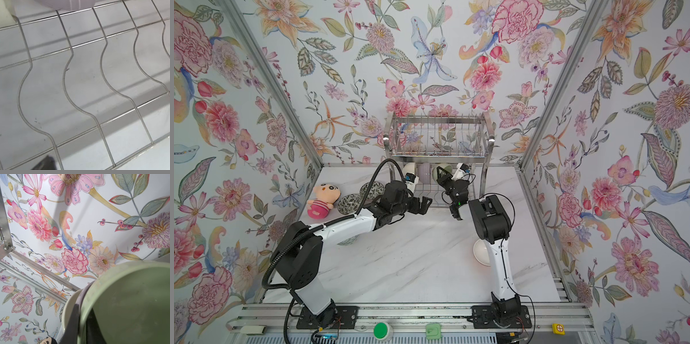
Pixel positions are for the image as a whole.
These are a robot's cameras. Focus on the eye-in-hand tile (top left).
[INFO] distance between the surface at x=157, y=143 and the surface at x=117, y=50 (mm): 118
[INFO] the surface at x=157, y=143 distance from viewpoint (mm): 252
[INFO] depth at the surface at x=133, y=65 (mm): 283
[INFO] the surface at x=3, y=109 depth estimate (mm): 274
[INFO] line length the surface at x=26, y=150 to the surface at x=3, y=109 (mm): 47
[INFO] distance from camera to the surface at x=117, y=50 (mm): 291
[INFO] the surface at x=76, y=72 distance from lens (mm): 284
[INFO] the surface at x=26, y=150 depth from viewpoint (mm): 259
